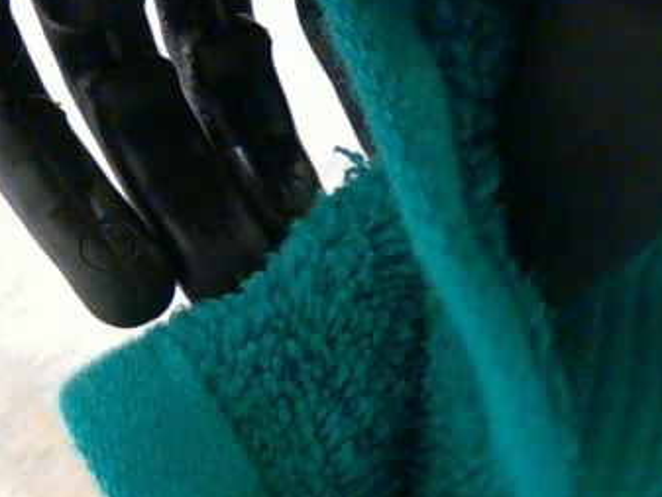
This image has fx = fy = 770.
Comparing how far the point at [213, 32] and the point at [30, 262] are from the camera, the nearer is the point at [213, 32].
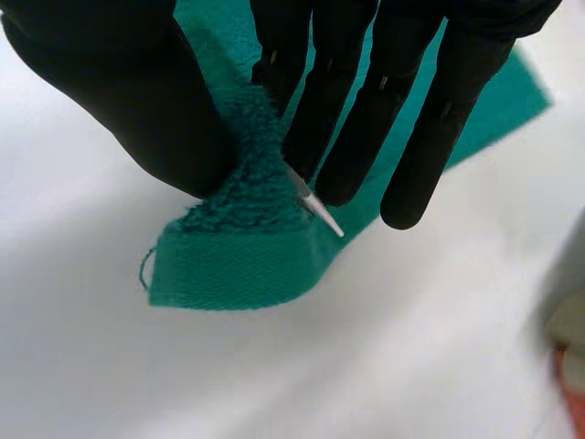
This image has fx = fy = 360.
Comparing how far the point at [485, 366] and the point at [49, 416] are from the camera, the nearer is the point at [49, 416].
